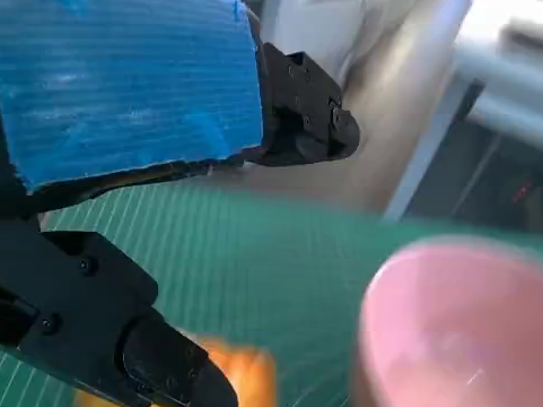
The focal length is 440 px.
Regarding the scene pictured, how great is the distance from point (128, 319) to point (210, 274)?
25.9 cm

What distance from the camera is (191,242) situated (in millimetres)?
367

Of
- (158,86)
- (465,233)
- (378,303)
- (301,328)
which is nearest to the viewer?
(158,86)

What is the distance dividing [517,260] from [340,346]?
5.27 inches

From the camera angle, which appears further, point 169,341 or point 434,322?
point 434,322

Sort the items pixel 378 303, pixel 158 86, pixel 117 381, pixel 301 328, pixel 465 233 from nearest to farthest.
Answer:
1. pixel 158 86
2. pixel 117 381
3. pixel 378 303
4. pixel 301 328
5. pixel 465 233

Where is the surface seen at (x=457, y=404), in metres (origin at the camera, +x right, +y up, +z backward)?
(0.124, -0.134, -0.288)

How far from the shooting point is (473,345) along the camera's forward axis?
307 mm

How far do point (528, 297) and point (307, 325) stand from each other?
153 millimetres

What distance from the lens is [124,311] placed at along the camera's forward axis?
0.286 ft

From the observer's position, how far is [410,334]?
292 millimetres

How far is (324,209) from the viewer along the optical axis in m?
0.444

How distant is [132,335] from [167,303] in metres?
0.237

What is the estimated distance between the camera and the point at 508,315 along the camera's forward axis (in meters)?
0.301

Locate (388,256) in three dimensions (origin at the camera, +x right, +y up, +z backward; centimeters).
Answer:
(10.8, -4.9, -40.8)

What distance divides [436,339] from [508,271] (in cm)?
6.7

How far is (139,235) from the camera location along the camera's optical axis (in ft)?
1.181

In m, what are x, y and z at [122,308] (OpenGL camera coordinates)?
(-0.030, -0.021, -0.087)

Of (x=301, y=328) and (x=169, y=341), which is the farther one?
(x=301, y=328)

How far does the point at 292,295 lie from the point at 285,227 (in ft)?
0.262

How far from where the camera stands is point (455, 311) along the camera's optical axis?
0.986 ft

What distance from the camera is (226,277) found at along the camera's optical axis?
34.5cm

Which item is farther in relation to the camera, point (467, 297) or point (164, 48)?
point (467, 297)
